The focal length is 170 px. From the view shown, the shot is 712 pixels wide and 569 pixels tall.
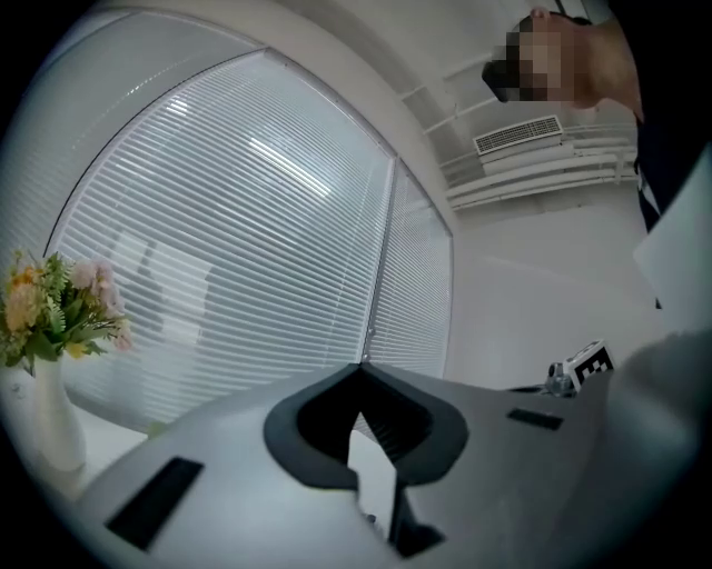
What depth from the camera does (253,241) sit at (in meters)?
0.391

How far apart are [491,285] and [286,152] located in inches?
69.29

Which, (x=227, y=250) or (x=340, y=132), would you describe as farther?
(x=340, y=132)

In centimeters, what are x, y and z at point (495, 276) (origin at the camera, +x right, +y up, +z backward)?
(127.7, 8.1, -131.2)

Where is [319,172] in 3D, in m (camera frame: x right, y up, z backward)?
(-0.143, 0.410, -0.536)

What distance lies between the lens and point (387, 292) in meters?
0.756

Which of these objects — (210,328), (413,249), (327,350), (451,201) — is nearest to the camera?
(210,328)

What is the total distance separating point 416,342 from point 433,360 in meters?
0.334

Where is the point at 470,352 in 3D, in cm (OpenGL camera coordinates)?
(97.2, -59.9, -125.3)

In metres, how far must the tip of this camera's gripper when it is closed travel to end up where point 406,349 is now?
0.837

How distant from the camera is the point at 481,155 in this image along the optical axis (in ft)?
3.371

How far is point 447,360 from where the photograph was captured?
1.298 m

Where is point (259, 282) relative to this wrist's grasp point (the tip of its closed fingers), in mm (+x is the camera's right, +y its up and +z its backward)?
(-268, 59, -292)

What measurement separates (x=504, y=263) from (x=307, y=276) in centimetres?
173.0

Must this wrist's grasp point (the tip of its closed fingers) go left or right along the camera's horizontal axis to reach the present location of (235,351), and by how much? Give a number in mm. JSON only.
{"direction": "left", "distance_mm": 317}

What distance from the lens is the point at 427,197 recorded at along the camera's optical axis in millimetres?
1141

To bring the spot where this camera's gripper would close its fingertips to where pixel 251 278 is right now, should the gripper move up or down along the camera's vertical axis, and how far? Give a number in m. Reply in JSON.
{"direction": "up", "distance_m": 0.070}

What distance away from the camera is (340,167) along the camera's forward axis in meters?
0.604

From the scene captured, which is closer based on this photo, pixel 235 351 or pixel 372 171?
pixel 235 351

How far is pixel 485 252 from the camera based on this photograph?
142.4 cm

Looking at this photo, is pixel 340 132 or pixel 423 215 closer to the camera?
pixel 340 132

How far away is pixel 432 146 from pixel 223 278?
2.196 meters

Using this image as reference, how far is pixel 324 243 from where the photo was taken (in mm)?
543

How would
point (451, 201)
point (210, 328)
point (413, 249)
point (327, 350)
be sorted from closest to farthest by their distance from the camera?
point (210, 328)
point (327, 350)
point (413, 249)
point (451, 201)

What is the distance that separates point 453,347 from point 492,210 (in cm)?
153.2

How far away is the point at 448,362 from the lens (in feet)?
4.272

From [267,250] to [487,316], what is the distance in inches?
65.76
